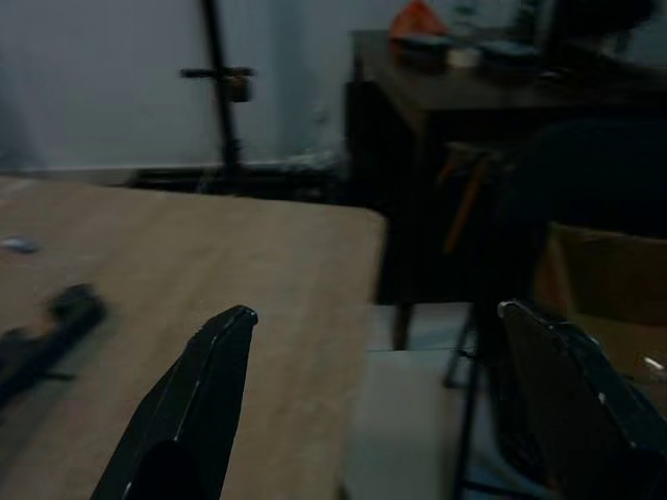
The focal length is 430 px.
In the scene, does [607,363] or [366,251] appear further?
[366,251]

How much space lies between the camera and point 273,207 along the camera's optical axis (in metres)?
0.530

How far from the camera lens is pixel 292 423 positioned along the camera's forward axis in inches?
11.89

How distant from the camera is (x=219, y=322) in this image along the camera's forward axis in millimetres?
95

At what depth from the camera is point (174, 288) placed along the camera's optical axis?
42.1 cm

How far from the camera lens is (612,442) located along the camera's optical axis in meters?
0.068

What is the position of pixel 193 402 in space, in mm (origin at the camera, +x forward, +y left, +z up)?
(72, 25, -26)

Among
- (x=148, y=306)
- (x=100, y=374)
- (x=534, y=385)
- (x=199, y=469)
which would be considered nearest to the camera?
(x=199, y=469)

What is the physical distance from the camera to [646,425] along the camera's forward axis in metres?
0.067

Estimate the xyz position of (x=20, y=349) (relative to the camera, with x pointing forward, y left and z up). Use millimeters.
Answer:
(324, 243, -77)

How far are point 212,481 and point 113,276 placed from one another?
1.368 ft

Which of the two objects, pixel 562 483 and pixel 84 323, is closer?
pixel 562 483

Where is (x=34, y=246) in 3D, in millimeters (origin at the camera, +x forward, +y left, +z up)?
(479, 343, 3)

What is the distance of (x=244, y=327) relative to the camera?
10.1 cm

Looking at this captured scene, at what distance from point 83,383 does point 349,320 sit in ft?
0.715

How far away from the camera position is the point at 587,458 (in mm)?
74

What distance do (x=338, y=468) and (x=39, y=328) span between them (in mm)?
292

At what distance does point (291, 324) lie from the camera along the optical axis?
1.236 ft

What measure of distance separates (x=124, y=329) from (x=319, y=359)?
179 millimetres

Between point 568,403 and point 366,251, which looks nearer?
point 568,403

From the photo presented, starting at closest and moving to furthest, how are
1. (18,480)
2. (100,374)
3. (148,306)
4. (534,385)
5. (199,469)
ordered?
(199,469), (534,385), (18,480), (100,374), (148,306)

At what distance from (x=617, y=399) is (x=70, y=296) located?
401mm
